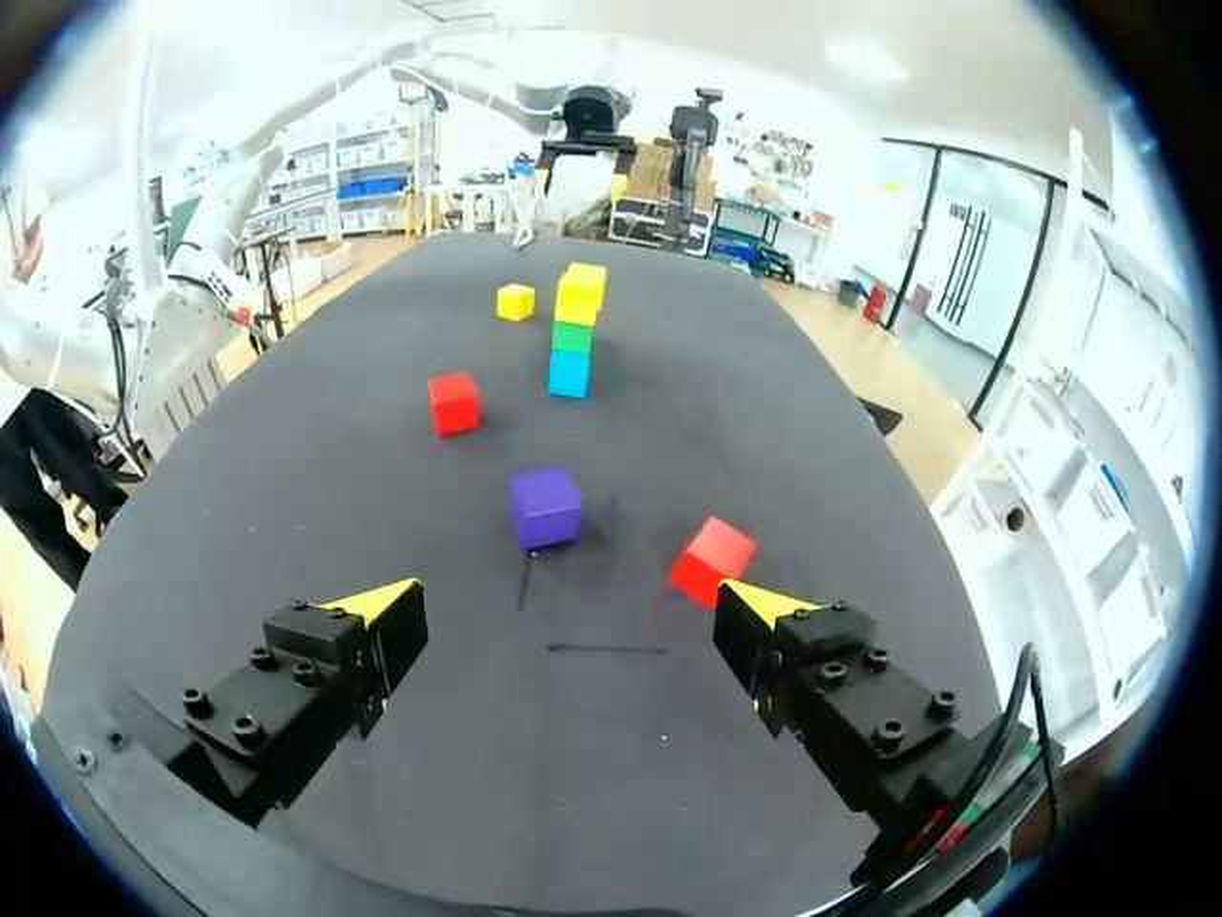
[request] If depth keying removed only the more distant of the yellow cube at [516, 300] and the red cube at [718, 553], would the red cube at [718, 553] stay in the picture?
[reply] Yes
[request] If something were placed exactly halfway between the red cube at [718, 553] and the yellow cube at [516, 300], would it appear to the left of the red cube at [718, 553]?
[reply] Yes
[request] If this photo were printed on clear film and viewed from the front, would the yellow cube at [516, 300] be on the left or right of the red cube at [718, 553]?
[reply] Left
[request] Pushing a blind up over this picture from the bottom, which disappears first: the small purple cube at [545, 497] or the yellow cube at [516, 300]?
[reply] The small purple cube
